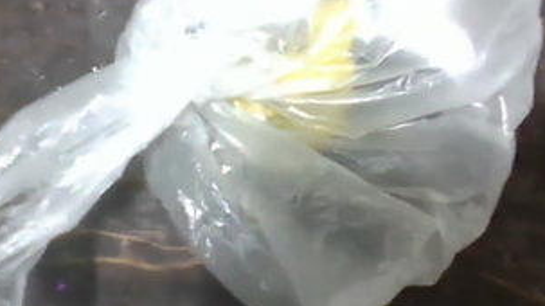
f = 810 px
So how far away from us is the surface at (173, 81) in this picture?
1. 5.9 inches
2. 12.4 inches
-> 2
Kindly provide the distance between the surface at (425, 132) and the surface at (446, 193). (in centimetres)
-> 2.8 centimetres
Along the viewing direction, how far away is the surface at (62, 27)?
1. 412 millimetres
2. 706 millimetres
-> 1
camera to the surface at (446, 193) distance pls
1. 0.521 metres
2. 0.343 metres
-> 2
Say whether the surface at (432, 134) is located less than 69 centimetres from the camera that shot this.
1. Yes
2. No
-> 1
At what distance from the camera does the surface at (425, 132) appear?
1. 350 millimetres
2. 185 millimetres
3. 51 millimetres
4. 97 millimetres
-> 1
